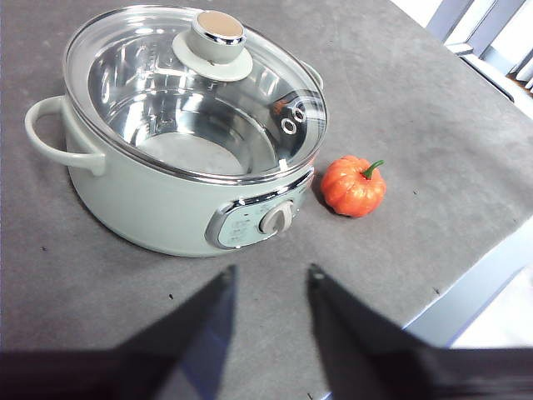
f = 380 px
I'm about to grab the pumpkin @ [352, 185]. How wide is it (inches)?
About 3.2 in across.
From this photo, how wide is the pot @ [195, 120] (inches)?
My estimate is 9.5 in.
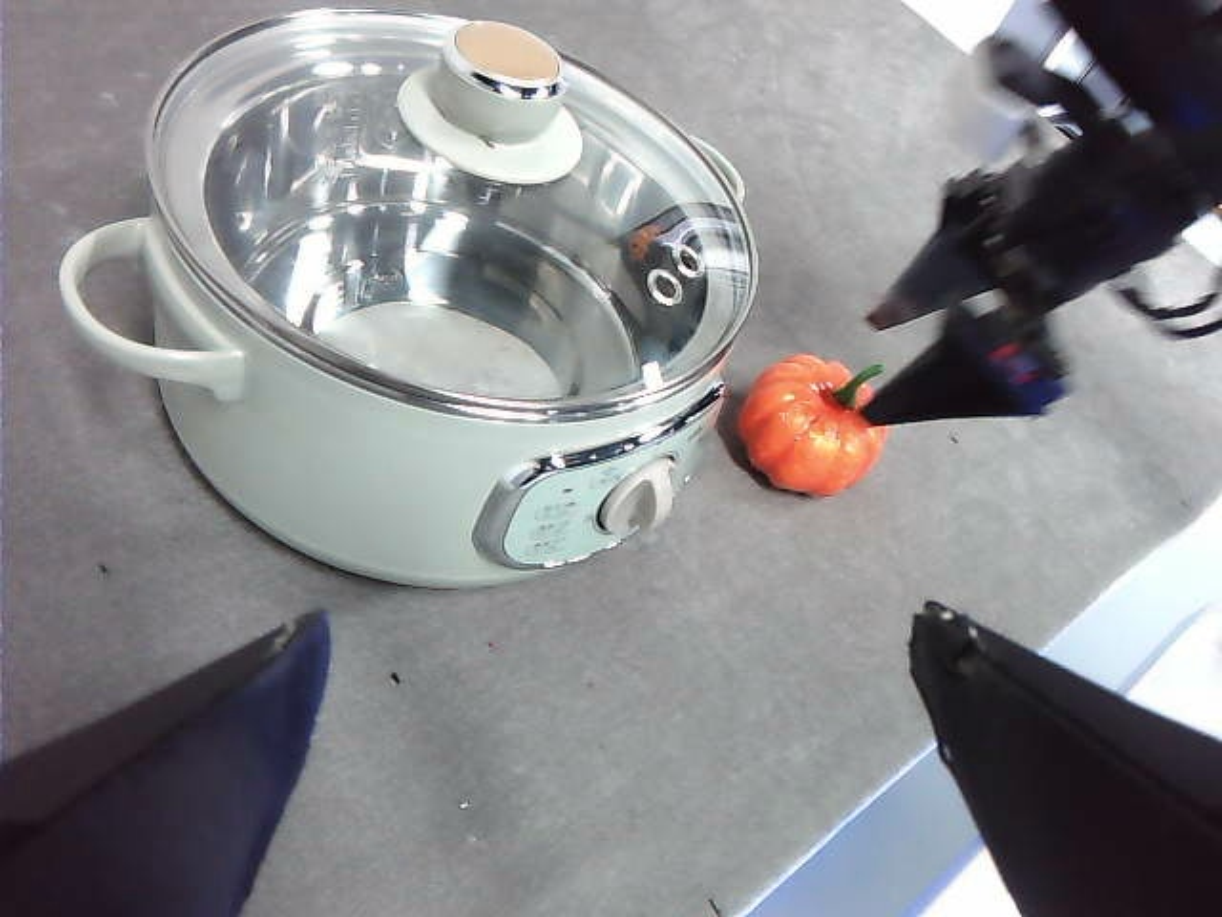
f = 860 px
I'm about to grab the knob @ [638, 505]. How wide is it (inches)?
About 1.3 in across.
